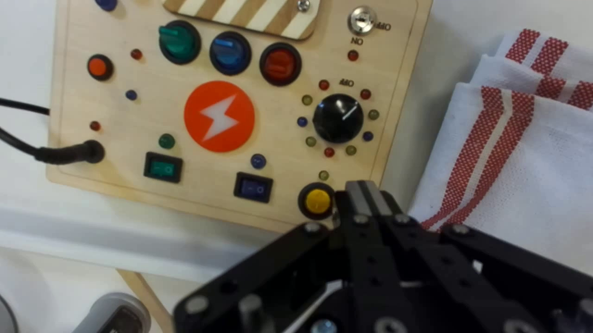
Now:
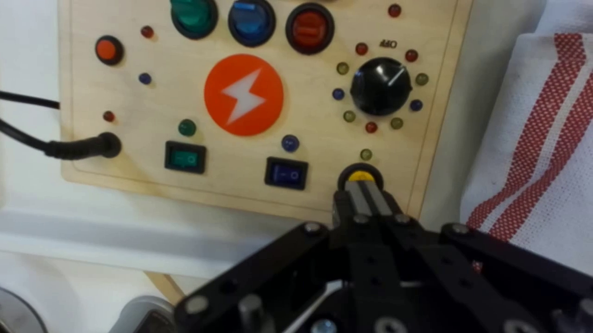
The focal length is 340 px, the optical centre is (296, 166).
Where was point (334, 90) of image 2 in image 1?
[299, 118]
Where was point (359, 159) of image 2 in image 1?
[318, 179]
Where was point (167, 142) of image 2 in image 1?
[148, 153]
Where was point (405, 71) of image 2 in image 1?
[359, 107]
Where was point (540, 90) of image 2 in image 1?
[469, 132]
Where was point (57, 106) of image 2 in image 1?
[47, 113]
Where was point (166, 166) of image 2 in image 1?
[145, 174]
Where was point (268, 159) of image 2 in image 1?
[238, 174]
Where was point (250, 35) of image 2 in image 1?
[229, 66]
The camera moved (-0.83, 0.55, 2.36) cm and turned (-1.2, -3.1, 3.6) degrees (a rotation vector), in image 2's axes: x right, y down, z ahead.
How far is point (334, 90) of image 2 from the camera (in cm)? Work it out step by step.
In image 1: (299, 118)
Lens distortion: small
With the camera's turn undone = (299, 118) rotated by (1.2, 3.1, -3.6) degrees = (314, 110)
Parallax in x = 314 - 334 = -20 px
Pixels from centre = 314 - 296 = 18 px
Depth = (focal length * move right - pixels from centre * move ahead) / parallax = (340 * (-0.83) - 18 * 2.36) / (-20) = (-282.2 - 42.48) / (-20) = -324.68 / (-20) = 16.2 cm
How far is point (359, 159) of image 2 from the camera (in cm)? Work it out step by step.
In image 1: (318, 179)
Lens distortion: small
With the camera's turn undone = (318, 179) rotated by (1.2, 3.1, -3.6) degrees = (337, 170)
Parallax in x = 337 - 359 = -22 px
Pixels from centre = 337 - 296 = 41 px
Depth = (focal length * move right - pixels from centre * move ahead) / parallax = (340 * (-0.83) - 41 * 2.36) / (-22) = (-282.2 - 96.76) / (-22) = -378.96 / (-22) = 17.2 cm
